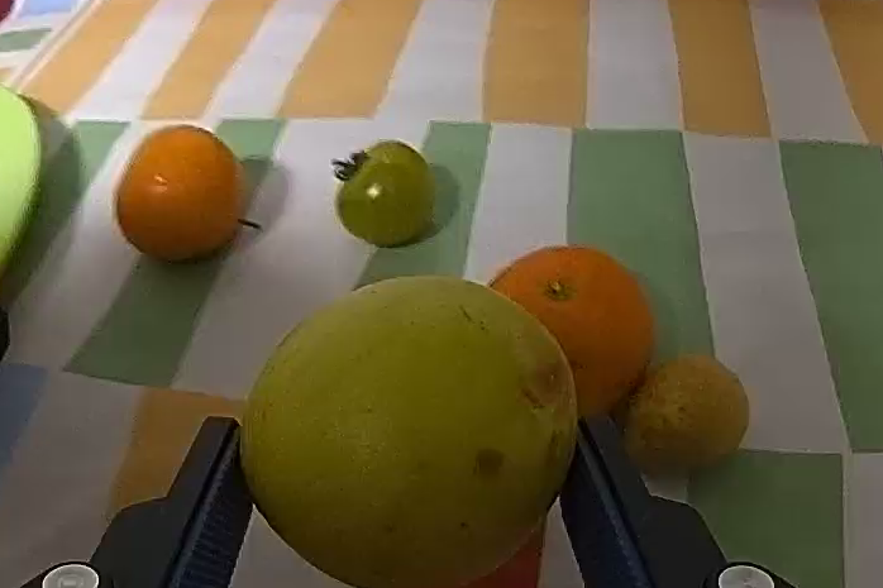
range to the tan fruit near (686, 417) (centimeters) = 15.0
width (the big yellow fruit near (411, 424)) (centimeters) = 4.4
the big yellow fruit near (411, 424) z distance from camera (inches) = 3.7
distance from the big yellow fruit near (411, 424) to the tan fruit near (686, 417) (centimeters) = 8.1
